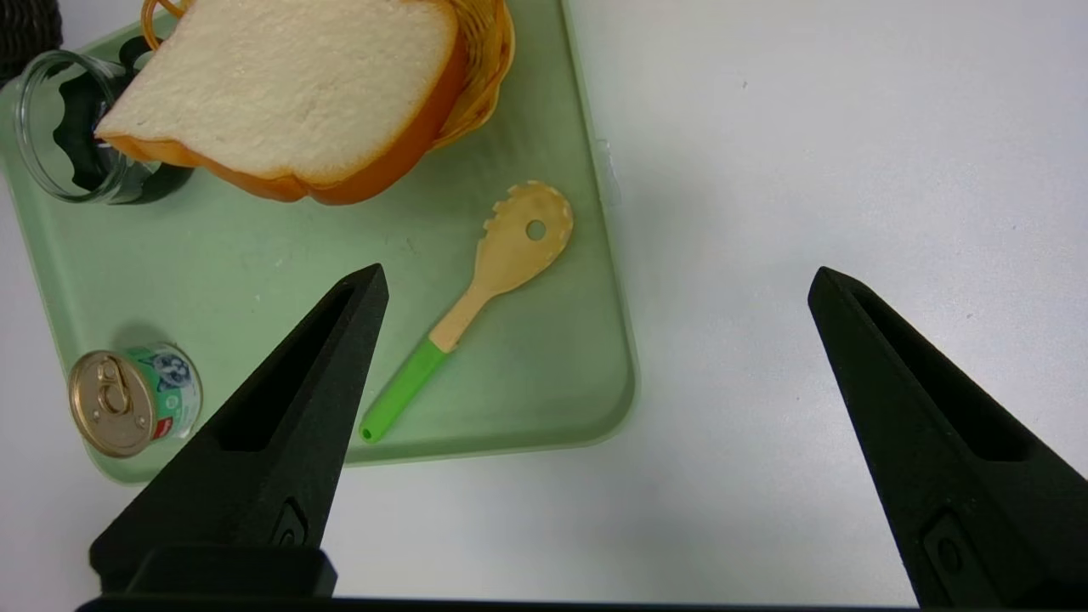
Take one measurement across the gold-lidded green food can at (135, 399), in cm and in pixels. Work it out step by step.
Actual size ≈ 6.0 cm
Edges: (129, 348), (142, 450)
Apparent size = √((142 − 129)² + (450 − 348)²) = 103 px
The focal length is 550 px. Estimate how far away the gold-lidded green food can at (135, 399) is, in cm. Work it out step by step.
Distance = focal length × actual size ÷ apparent size = 550 × 6.0 ÷ 103 = 32.0 cm
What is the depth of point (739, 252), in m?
0.244
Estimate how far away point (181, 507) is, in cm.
6.4
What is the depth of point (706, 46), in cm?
23.6
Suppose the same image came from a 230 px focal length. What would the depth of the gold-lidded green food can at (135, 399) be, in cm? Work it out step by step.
Distance = focal length × actual size ÷ apparent size = 230 × 6.0 ÷ 103 = 13.4 cm
